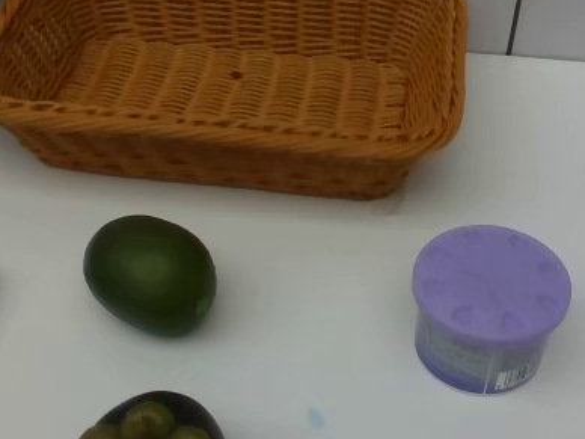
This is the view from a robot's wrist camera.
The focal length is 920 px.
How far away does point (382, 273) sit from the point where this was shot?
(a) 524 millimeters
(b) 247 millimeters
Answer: a
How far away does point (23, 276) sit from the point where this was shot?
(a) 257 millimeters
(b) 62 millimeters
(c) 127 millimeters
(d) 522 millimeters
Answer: d
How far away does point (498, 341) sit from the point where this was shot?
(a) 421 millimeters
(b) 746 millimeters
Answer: a
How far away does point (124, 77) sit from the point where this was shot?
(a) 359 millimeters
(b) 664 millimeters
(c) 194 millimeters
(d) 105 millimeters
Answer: b
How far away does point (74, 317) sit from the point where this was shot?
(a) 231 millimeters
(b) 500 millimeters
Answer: b
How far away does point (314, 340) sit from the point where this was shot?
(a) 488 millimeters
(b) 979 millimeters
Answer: a
